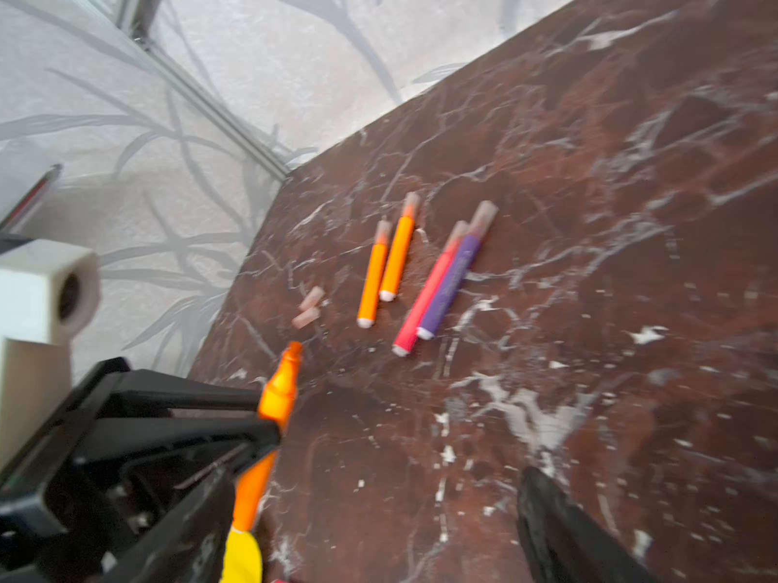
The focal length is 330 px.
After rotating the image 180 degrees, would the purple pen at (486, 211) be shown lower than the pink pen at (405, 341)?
Yes.
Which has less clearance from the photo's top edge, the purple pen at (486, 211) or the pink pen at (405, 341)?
The purple pen.
